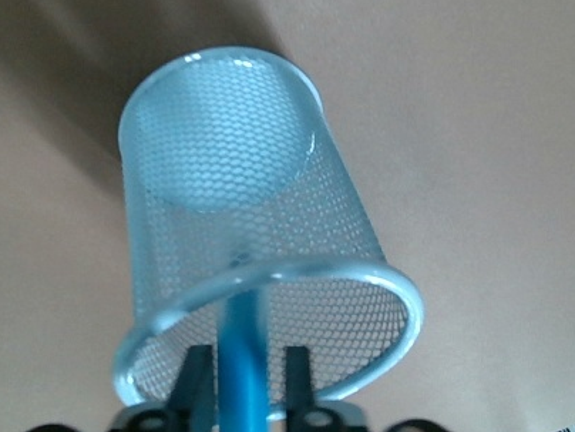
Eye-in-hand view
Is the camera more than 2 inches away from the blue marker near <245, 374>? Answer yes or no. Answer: yes
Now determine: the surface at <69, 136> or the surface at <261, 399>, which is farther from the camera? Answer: I think the surface at <69, 136>.
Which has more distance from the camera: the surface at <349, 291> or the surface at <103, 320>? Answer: It would be the surface at <103, 320>.
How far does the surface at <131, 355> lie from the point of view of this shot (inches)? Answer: That's 5.4 inches.
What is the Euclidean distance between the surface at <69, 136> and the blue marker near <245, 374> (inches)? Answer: ~4.3 inches
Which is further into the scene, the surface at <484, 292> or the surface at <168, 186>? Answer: The surface at <484, 292>, I'd say.
